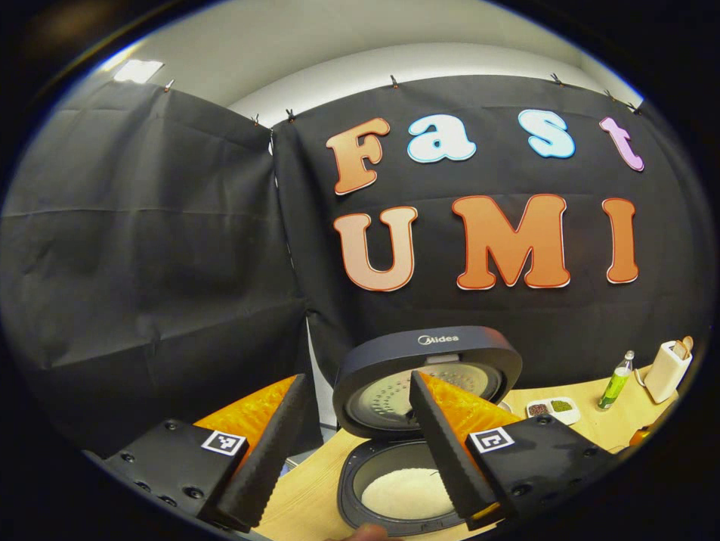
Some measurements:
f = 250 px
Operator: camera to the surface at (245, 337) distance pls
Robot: roughly 74.0 cm
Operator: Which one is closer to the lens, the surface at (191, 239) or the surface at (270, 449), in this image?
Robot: the surface at (270, 449)
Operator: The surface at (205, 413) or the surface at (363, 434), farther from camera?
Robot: the surface at (205, 413)
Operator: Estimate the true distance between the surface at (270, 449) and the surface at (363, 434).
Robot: roughly 31.7 cm
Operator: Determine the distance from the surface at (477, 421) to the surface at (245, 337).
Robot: roughly 81.9 cm
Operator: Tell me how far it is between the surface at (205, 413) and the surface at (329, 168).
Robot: roughly 114.4 cm
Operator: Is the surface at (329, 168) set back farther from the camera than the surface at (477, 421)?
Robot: yes
